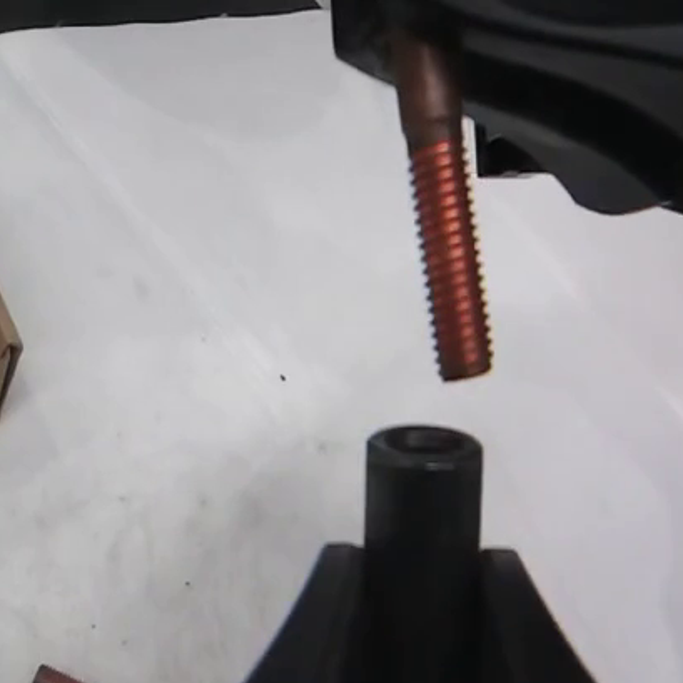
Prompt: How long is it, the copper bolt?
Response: Probably 0.041 meters.

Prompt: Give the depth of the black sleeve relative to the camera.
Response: 0.098 meters from the camera.

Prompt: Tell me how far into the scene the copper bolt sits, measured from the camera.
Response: 0.104 meters, roughly.

